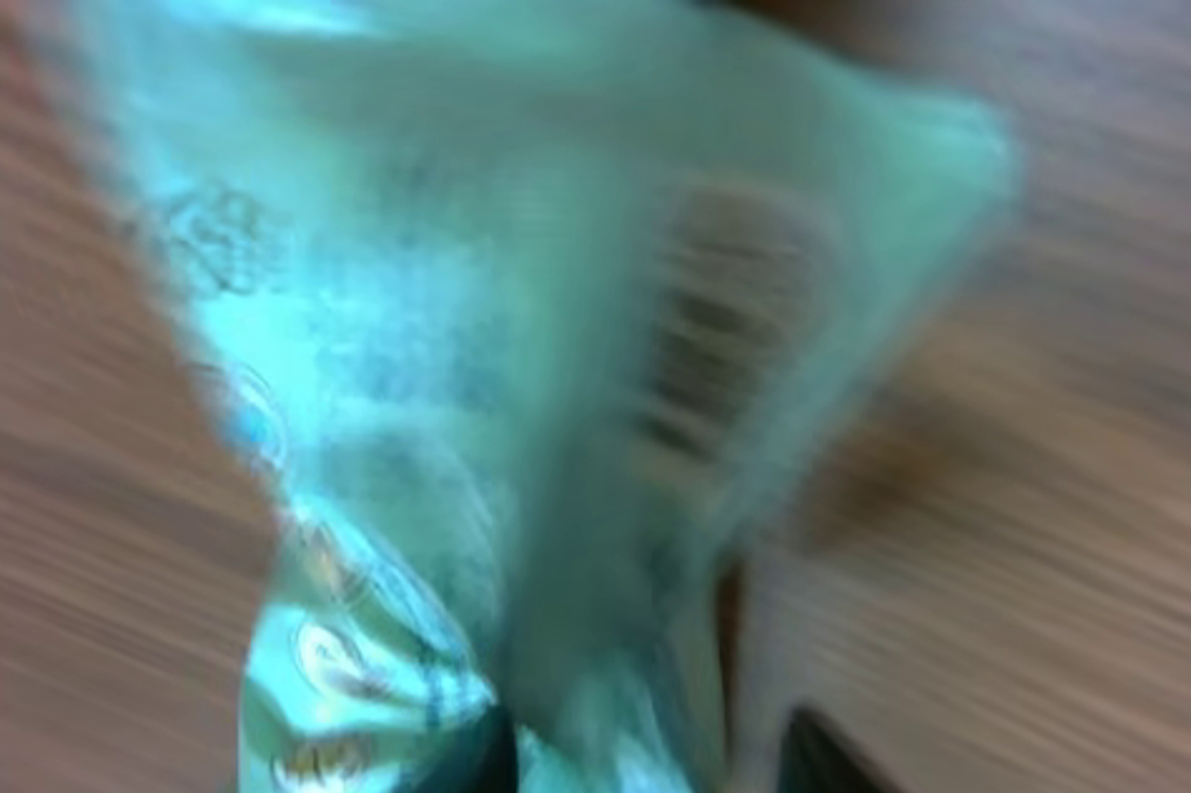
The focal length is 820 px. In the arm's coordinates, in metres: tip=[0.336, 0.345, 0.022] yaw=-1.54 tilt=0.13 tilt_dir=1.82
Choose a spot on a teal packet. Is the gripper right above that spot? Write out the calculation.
Teal packet: at (555, 237)
Going straight down, the gripper lands at: (663, 632)
Gap right in the picture ≈ -0.013 m
Gap up in the picture ≈ 0.053 m
Picture right, in the arm's axes = (cos(yaw), sin(yaw)) = (cos(-1.54), sin(-1.54)) = (0.031, -1.000)
Picture up, in the arm's axes = (-sin(yaw), cos(yaw)) = (1.000, 0.031)
Move = gap right * picture right + gap up * picture up = -0.013 * (0.031, -1.000) + 0.053 * (1.000, 0.031) = (0.053, 0.015) m
New position = tip + move = (0.336, 0.345) + (0.053, 0.015) = (0.389, 0.360) m
Distance to move = sqrt(0.053^2 + 0.015^2) = 0.055 m
Lined up (within 0.02 m)? 0.055 >= 0.02, so no
